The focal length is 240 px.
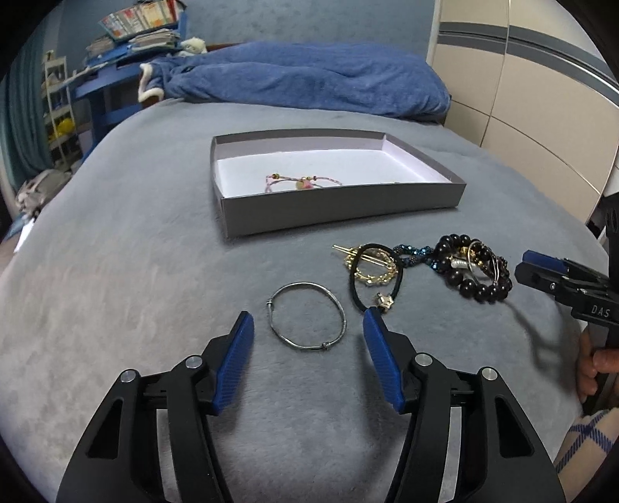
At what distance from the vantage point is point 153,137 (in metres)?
0.378

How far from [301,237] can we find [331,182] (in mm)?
108

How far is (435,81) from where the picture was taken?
77.7 cm

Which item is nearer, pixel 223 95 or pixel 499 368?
pixel 499 368

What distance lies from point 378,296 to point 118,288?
184mm

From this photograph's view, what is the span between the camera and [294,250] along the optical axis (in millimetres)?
179

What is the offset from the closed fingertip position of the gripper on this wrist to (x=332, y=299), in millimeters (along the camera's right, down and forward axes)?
(15, -7, 19)

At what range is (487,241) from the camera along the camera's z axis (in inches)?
8.85

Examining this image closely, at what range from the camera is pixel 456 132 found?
1356mm

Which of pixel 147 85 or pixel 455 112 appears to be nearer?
pixel 147 85

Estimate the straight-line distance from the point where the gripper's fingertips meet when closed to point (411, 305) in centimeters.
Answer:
7.2

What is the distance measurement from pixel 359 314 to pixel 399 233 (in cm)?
10.5

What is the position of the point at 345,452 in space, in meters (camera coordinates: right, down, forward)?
(0.016, 0.090, 0.081)

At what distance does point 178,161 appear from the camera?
29.2 centimetres

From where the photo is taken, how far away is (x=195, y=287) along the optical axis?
0.472ft

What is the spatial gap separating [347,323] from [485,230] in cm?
24.1

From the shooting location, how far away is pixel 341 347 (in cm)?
12.4

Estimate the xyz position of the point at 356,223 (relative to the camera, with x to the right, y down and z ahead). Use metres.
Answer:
(0.043, -0.029, 0.214)

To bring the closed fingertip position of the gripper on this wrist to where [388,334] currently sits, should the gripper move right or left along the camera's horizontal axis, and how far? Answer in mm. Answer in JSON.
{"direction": "right", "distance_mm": 34}

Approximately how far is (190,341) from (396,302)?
0.131 m

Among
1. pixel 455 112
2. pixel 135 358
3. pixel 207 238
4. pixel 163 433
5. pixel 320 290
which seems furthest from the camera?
pixel 455 112

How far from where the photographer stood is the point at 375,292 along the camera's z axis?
0.157 meters

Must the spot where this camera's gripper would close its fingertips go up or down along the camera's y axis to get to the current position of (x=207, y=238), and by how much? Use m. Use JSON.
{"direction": "up", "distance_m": 0.048}

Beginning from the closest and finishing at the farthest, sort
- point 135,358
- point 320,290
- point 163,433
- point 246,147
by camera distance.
point 163,433
point 135,358
point 320,290
point 246,147

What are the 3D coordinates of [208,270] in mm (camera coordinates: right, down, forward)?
(-71, 10, 156)

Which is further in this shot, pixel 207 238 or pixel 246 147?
pixel 246 147

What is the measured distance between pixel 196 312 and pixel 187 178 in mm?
195
